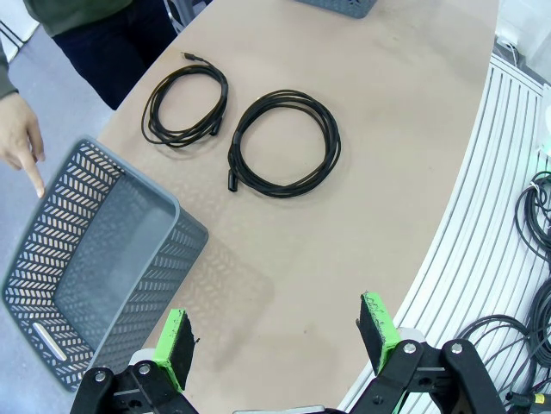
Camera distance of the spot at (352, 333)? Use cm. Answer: Around 39.4 cm.
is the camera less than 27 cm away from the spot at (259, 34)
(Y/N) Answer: N.
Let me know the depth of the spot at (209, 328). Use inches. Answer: Around 16.3 in.
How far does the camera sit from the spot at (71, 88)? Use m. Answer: Around 1.608 m.
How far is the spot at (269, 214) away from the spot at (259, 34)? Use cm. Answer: Around 35.6 cm.
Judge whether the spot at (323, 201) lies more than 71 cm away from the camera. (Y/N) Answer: N.
